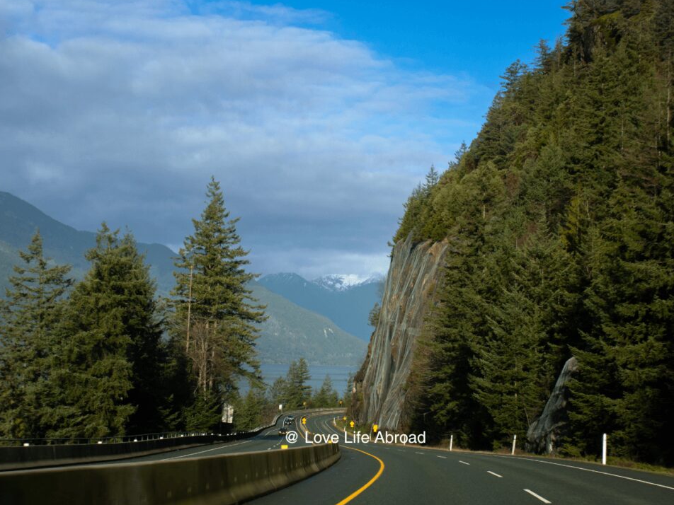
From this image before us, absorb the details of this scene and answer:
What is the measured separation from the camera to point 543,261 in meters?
48.2

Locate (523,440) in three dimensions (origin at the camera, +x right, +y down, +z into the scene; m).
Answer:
(11.83, 11.96, 42.70)

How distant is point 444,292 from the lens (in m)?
57.6

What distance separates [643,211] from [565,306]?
15.8 metres

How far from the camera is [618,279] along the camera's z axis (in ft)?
94.3

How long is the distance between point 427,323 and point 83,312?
32.3 meters

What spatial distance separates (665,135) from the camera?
32.2 metres

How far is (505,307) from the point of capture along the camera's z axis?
4718cm

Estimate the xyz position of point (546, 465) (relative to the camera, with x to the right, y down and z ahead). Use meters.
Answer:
(7.29, 7.39, 23.39)

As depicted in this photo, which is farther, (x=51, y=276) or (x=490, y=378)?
(x=51, y=276)

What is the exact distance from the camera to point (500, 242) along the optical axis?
56.2 metres

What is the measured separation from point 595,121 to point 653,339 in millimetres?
40093

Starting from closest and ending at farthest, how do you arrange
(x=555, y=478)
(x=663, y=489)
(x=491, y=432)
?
(x=663, y=489)
(x=555, y=478)
(x=491, y=432)

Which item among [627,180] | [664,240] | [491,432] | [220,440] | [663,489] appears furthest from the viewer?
[220,440]

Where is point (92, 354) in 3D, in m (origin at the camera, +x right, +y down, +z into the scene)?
(-18.13, 7.58, 50.29)

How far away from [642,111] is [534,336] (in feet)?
61.3

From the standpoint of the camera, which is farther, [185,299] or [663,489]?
[185,299]

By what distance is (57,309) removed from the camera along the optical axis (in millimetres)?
59371

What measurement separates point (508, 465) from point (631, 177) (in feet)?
69.1

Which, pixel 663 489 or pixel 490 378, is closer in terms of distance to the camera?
pixel 663 489

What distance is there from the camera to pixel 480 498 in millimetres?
12555

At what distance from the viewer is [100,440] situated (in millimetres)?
43450

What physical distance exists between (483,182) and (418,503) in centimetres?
6091
